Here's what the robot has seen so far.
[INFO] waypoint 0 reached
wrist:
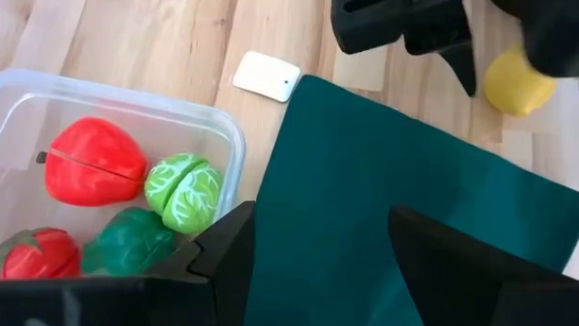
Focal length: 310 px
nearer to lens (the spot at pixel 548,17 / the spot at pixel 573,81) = the spot at pixel 548,17
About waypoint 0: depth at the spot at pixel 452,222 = 21.8 cm
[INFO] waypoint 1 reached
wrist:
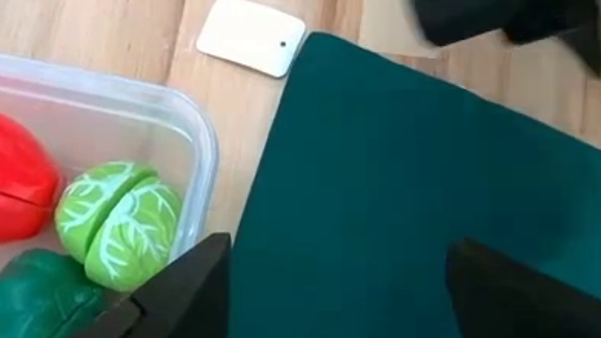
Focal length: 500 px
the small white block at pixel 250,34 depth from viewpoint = 25.9 cm
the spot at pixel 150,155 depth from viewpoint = 24.3 cm
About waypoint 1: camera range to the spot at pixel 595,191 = 23.2 cm
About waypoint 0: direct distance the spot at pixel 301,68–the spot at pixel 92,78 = 17.9 cm
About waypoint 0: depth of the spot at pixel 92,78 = 26.2 cm
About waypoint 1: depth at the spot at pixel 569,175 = 23.4 cm
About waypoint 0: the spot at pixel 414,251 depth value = 9.1 cm
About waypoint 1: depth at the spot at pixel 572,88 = 25.3 cm
